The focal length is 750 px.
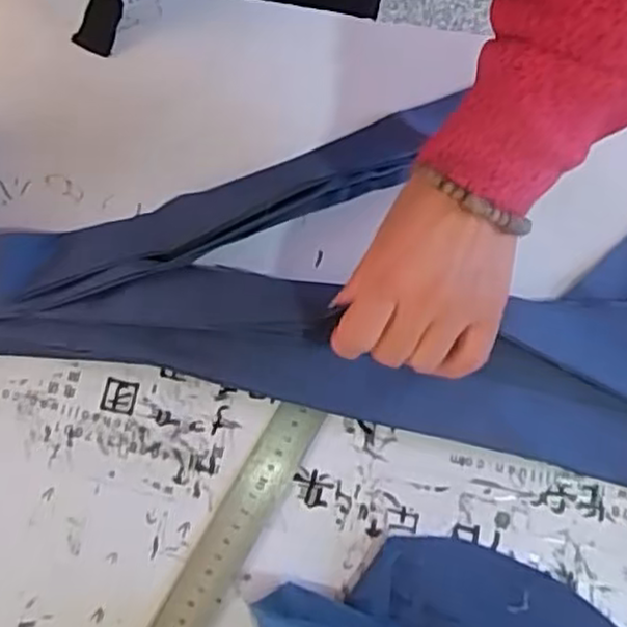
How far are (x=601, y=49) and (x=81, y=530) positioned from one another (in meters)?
0.393

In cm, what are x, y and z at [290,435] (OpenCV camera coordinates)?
(-1.6, 7.5, 48.6)

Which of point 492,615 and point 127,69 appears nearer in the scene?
point 492,615

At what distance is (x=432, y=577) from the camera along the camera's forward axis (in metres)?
0.474

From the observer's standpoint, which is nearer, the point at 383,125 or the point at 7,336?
the point at 7,336

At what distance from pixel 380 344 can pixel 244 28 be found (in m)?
0.279

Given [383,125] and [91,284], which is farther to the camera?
[383,125]

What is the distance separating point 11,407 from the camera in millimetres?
480

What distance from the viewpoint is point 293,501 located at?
1.574 ft

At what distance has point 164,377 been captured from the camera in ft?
1.604

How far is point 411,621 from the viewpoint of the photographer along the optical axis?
0.466 meters

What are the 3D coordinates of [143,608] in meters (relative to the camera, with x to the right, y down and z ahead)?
(-0.102, 0.173, 0.466)

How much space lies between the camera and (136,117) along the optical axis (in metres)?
0.528

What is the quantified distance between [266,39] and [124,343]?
250 mm

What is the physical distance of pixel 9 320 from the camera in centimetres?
46.4

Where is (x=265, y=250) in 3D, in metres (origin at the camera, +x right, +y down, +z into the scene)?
(-0.034, -0.044, 0.513)

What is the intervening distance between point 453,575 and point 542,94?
28.5 centimetres

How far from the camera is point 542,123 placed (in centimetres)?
35.9

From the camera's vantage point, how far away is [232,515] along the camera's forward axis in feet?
1.557

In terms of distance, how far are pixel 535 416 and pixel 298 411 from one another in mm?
142
